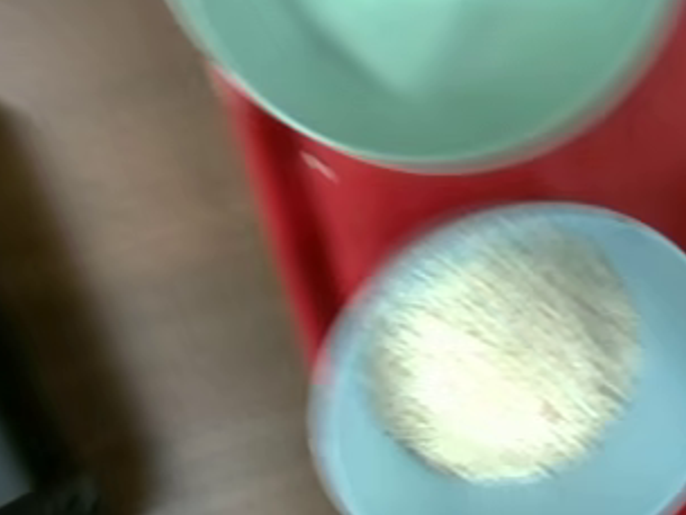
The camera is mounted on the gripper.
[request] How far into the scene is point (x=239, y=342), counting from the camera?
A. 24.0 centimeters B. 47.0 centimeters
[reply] A.
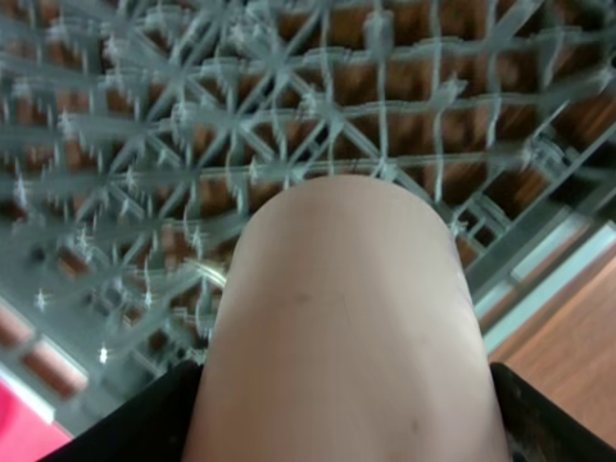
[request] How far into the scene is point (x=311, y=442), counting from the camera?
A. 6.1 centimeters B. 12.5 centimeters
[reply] A.
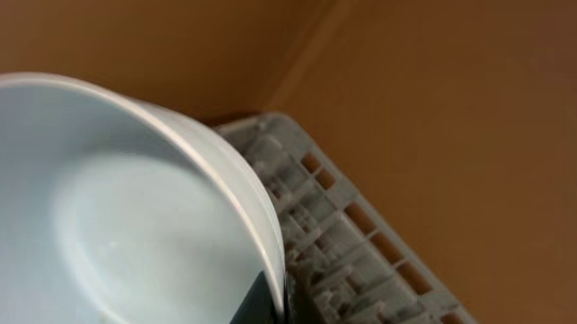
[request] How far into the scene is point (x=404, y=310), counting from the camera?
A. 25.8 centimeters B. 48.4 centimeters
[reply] B.
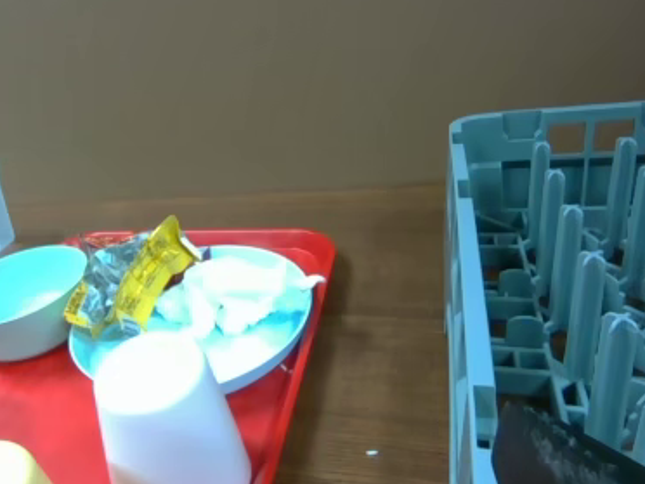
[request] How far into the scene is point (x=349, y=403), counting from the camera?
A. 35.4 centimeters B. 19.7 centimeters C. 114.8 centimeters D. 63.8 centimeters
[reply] A.
